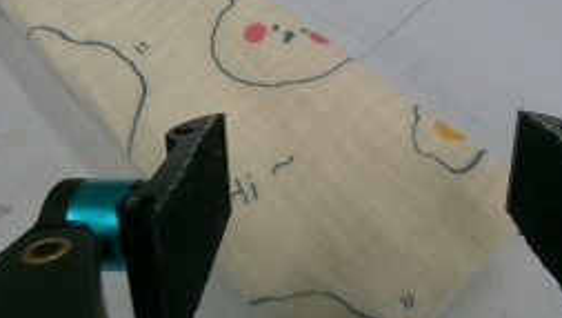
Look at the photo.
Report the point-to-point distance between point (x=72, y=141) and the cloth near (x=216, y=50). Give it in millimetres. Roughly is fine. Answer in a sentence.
The straight-line distance between point (x=72, y=141) and the cloth near (x=216, y=50) is 70mm.
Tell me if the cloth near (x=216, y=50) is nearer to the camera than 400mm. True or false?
true
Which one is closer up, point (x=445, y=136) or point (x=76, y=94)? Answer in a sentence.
Between point (x=445, y=136) and point (x=76, y=94), the one that comes first in depth is point (x=445, y=136).
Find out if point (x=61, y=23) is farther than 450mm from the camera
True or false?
false
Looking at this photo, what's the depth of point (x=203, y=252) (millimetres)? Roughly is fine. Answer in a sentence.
Along the camera's viewing axis, point (x=203, y=252) is 86mm out.
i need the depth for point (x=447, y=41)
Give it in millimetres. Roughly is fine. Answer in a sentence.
Point (x=447, y=41) sits 171mm from the camera.
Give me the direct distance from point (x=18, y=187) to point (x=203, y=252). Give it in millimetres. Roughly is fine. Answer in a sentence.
Measured point to point, point (x=18, y=187) and point (x=203, y=252) are 130mm apart.
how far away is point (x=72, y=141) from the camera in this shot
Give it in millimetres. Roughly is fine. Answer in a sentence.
Seen from the camera, point (x=72, y=141) lies at a depth of 190mm.
